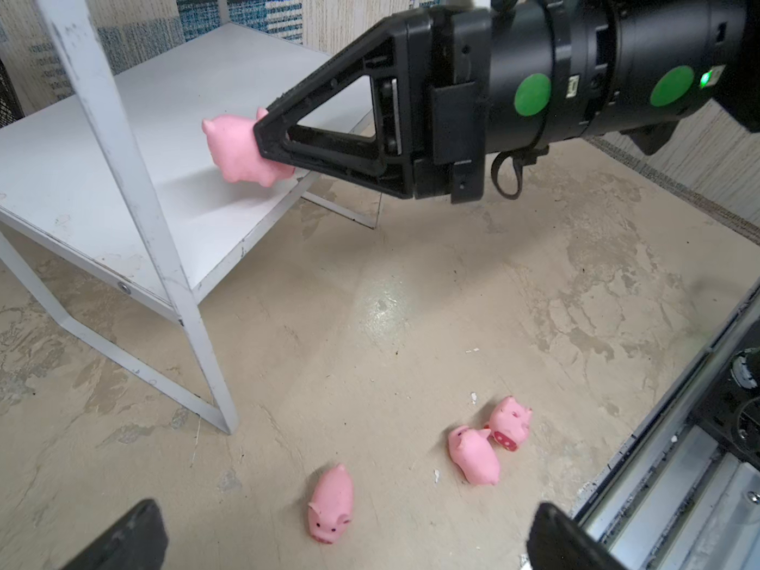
Input: How does the arm need to move the fingertips, in the gripper frame, to reach the pink plastic pig at (228, 130)?
Output: It's 57 millimeters to the left, 83 millimeters up and 135 millimeters forward.
